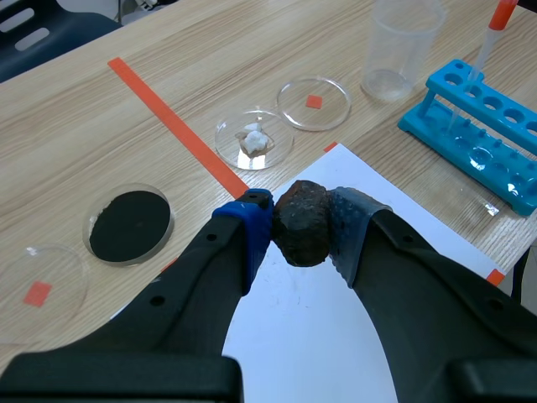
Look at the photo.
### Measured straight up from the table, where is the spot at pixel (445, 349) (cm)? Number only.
21.9

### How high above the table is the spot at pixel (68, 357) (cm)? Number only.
24.6

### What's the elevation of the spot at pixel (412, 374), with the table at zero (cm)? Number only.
20.2

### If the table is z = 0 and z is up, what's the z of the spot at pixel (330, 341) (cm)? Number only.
0.0

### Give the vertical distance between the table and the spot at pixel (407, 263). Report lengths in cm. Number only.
21.6

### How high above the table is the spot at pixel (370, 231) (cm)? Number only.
20.5

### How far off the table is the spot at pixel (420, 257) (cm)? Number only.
21.9

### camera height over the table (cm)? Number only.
29.9

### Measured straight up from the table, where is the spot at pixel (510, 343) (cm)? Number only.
23.5

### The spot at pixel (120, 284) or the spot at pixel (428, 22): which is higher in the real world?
spot at pixel (428, 22)

